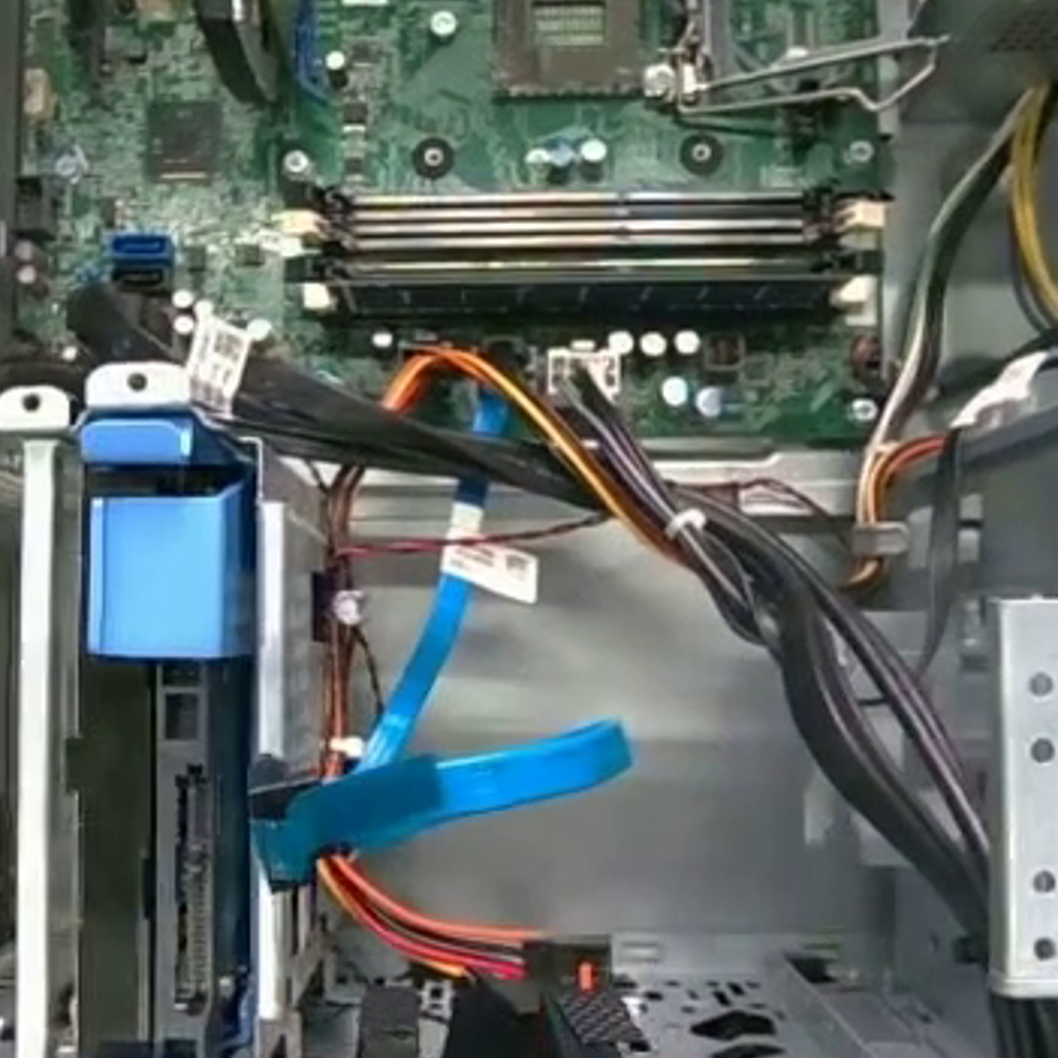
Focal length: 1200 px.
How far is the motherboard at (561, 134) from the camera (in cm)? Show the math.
Actual size ≈ 24.3 cm
Edge pixels: (21, 103), (882, 153)
Size in the image = √((882 − 21)² + (153 − 103)²) = 862 px
Distance = focal length × actual size / size in the image = 1200 × 24.3 / 862 = 33.8 cm
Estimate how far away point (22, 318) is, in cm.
34.1
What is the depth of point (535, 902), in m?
0.34
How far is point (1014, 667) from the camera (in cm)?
18.2
